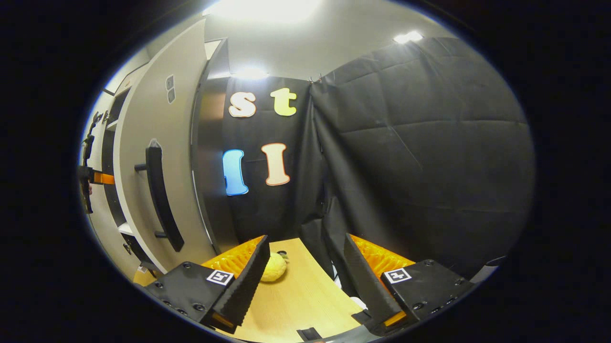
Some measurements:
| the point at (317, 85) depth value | 1033 millimetres |
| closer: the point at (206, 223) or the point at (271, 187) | the point at (206, 223) |
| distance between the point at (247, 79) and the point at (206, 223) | 1164 millimetres |
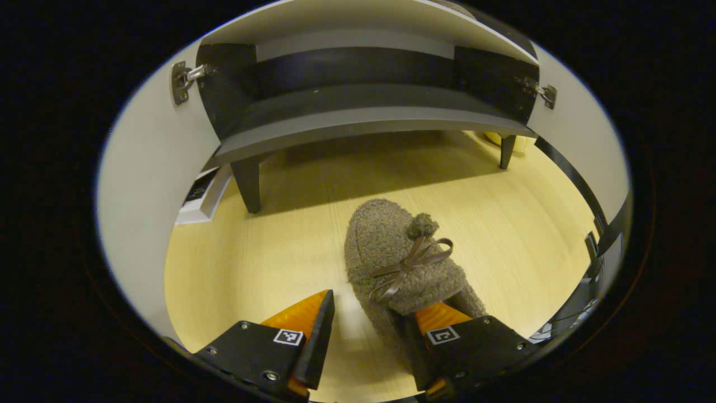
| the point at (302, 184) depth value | 255 millimetres |
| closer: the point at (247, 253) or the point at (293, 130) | the point at (293, 130) |
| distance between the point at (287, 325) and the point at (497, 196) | 320 millimetres |
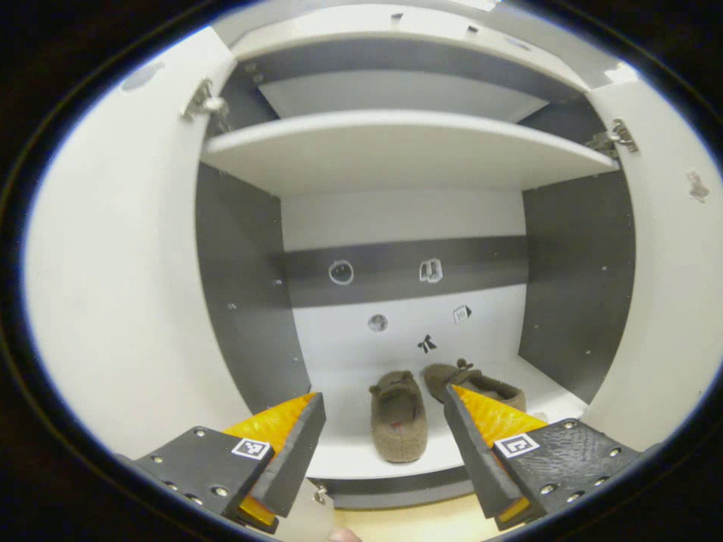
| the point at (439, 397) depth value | 356 millimetres |
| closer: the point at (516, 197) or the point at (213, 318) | the point at (213, 318) |
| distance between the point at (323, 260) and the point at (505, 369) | 464 millimetres |
